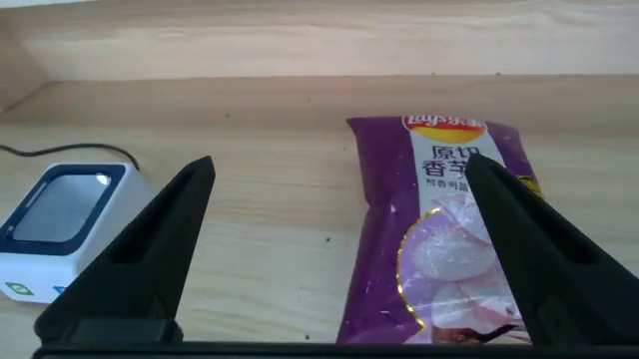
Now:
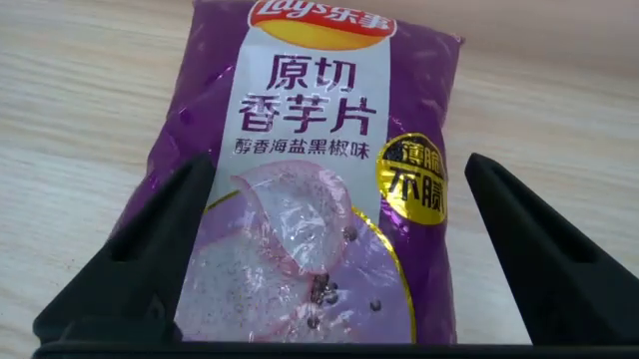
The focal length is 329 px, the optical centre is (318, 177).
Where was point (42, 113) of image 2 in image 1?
[257, 201]
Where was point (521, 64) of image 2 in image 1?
[558, 139]
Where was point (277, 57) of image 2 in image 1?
[434, 146]
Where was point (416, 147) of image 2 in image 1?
[522, 179]
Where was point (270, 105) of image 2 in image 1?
[439, 164]
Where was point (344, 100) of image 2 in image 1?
hidden
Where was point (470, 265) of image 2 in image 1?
hidden
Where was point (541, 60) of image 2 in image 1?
[572, 135]
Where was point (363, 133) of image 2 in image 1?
hidden
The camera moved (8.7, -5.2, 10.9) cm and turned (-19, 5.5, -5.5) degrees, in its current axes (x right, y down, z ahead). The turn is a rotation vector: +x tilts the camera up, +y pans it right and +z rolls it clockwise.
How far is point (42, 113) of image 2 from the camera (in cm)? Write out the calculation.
Same point in image 1: (257, 201)
Lens distortion: small
Corrected for the turn = (257, 201) rotated by (19, -5.5, 5.5) degrees = (224, 81)
Shift in x = 224 - 42 = 182 px
Pixels from centre = 224 - 318 = -94 px
Depth = (focal length * move right - pixels from centre * move ahead) / shift = (329 * 8.7 - (-94) * 10.9) / 182 = (2862.3 - (-1024.6)) / 182 = 3886.9 / 182 = 21.4 cm
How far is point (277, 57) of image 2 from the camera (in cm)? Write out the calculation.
Same point in image 1: (434, 146)
Lens distortion: small
Corrected for the turn = (434, 146) rotated by (19, -5.5, 5.5) degrees = (416, 42)
Shift in x = 416 - 277 = 139 px
Pixels from centre = 416 - 318 = 98 px
Depth = (focal length * move right - pixels from centre * move ahead) / shift = (329 * 8.7 - 98 * 10.9) / 139 = (2862.3 - 1068.2) / 139 = 1794.1 / 139 = 12.9 cm
